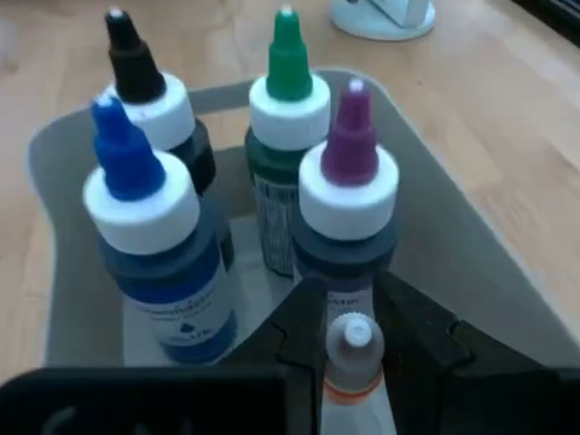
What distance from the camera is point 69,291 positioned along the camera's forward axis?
14.3 centimetres

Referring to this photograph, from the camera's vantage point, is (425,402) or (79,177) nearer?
(425,402)

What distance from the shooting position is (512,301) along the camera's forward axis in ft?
0.38

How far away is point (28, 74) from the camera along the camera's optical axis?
32.4 cm

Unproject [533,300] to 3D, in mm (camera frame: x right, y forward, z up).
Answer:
(70, 108, -24)

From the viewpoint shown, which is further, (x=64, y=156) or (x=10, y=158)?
(x=10, y=158)

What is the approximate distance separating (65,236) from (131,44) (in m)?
0.07

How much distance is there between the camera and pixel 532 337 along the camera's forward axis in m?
0.11

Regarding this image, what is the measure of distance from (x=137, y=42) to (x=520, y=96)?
289 millimetres

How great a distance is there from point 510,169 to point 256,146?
0.19 metres

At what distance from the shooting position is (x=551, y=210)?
22.2 cm

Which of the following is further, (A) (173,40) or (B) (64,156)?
(A) (173,40)

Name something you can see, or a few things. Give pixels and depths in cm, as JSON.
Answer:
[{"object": "small orange bottle", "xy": [348, 355], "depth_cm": 8.5}, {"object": "purple-tipped bottle", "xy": [348, 181], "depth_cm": 10.2}]

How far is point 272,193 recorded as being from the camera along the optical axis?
5.73 inches

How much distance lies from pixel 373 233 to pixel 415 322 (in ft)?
0.13

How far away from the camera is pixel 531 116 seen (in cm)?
27.9

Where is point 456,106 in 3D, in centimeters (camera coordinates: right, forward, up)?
(12.5, 28.7, 8.3)

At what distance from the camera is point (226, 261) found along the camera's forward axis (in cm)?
19.1
